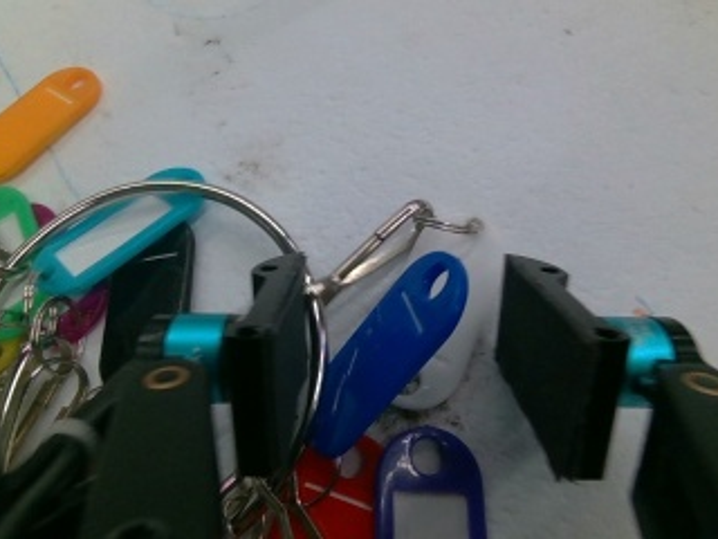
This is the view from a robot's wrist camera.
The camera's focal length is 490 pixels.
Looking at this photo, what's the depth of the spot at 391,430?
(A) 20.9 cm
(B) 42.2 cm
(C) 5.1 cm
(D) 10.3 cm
D
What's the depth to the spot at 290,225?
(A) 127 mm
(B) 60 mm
A
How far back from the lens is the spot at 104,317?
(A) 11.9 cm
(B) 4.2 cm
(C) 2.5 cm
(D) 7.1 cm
A
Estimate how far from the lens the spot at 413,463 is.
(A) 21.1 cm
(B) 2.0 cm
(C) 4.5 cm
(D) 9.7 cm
D
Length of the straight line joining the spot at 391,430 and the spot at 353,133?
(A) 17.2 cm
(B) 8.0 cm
B
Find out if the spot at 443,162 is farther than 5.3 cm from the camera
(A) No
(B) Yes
B
